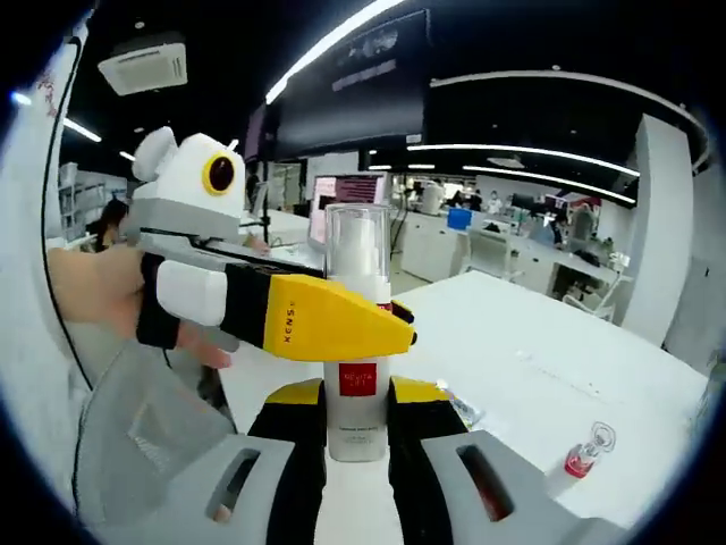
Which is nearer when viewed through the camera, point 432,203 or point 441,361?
point 441,361

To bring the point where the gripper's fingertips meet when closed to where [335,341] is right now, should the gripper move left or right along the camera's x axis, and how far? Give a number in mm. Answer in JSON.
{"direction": "left", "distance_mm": 19}

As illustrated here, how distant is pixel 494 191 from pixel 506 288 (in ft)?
17.767

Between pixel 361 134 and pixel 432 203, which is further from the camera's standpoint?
pixel 432 203

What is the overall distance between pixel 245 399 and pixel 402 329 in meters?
0.393

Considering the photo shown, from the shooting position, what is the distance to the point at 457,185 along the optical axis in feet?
17.950

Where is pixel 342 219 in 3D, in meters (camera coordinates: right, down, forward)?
(-0.006, -0.021, 0.091)

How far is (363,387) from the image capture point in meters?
0.088

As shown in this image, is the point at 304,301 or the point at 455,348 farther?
the point at 455,348

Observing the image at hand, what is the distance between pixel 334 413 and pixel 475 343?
564 millimetres

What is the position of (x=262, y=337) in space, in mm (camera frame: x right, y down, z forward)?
(-32, 22, 75)

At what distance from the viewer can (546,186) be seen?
4.117m

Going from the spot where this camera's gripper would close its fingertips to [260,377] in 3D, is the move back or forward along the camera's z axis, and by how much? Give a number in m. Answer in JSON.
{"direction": "forward", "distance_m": 0.273}

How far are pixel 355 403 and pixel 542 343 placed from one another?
69.8 cm

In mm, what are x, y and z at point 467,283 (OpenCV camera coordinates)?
(478, 41, 972)

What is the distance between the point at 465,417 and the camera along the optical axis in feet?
1.064

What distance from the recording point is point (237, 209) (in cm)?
14.7

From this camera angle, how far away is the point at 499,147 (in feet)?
12.924

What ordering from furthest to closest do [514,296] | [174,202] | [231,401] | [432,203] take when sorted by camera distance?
[432,203]
[514,296]
[231,401]
[174,202]

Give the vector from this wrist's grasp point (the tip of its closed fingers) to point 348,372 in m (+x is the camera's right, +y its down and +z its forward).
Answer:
(-0.015, -0.017, -0.039)

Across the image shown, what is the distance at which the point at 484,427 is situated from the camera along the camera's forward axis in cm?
29.9

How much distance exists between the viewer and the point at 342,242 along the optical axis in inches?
3.61

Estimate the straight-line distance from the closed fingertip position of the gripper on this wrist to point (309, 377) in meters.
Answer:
0.342

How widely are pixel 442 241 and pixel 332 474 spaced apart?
272.4 centimetres

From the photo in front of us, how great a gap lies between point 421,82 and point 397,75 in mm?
64

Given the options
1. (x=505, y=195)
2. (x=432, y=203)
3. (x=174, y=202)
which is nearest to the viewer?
(x=174, y=202)

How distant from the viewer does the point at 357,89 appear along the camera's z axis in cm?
43.6
